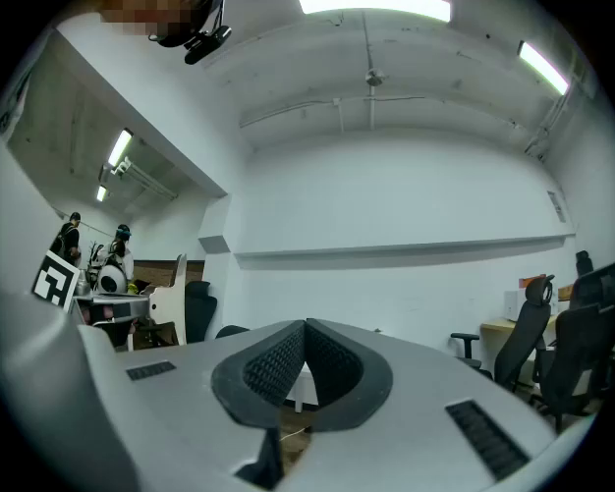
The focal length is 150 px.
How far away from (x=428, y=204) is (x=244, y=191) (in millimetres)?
2020

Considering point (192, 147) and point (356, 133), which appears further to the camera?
point (356, 133)

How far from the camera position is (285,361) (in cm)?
7.7

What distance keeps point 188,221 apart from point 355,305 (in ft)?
8.625

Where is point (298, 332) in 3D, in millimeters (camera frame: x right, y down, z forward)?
(-6, 60, 94)

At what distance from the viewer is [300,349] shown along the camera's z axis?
9.4cm

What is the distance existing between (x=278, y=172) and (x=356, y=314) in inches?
68.42

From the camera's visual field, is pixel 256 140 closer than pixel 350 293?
No

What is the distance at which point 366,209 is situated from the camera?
47.81 inches

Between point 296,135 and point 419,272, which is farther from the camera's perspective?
point 296,135

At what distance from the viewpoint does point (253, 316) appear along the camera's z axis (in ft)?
4.386

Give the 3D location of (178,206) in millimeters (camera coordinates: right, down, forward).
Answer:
(-2512, -771, 2287)

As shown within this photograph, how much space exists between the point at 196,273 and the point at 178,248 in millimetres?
601

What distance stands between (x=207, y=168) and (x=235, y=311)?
1.518 m

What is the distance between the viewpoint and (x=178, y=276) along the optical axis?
199 mm

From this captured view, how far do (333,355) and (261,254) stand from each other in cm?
147.2

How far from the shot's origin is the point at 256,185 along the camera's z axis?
170.2 cm

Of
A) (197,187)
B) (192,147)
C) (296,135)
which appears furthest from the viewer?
(197,187)

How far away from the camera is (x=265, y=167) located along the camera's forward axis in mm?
1787

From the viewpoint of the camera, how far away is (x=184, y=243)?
6.024 ft

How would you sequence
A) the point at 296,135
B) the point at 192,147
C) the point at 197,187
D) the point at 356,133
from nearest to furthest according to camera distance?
the point at 192,147, the point at 356,133, the point at 296,135, the point at 197,187

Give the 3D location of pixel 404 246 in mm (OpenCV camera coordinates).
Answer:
(799, 7, 1099)

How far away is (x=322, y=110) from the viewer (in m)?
1.431
